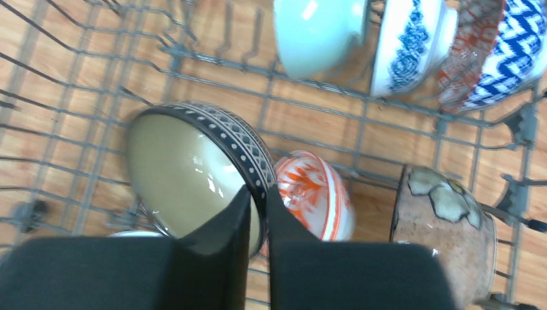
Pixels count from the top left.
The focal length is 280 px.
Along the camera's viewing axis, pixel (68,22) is 0.346 m out.
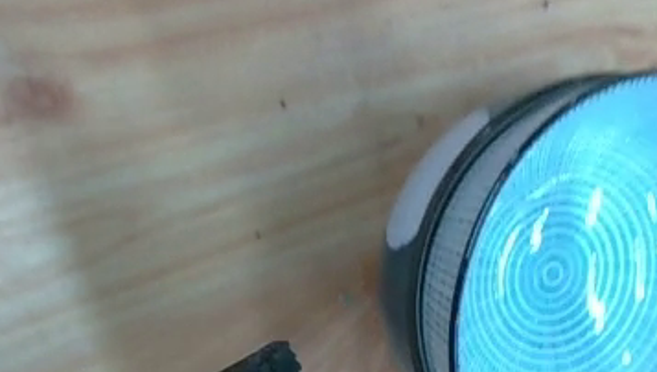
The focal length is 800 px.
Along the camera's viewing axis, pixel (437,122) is 0.243 m out.
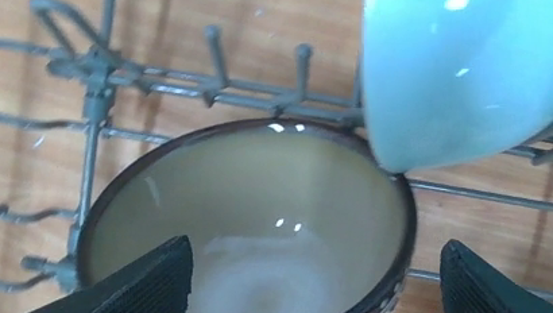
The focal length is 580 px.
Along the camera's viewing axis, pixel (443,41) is 0.142 m out.
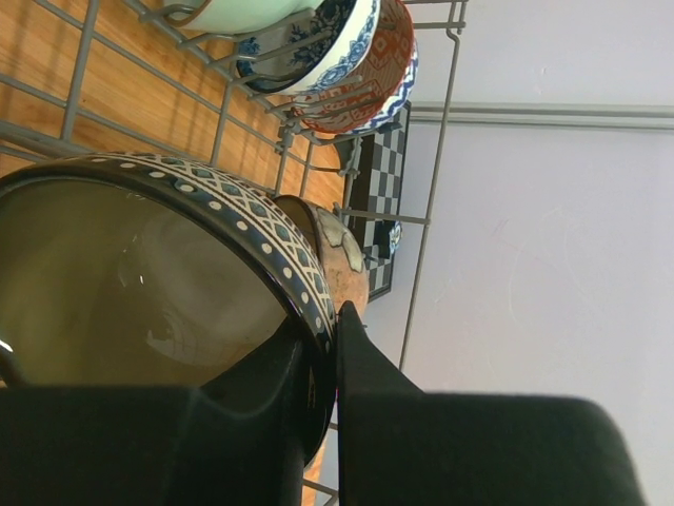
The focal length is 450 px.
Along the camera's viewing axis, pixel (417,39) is 0.650 m out.
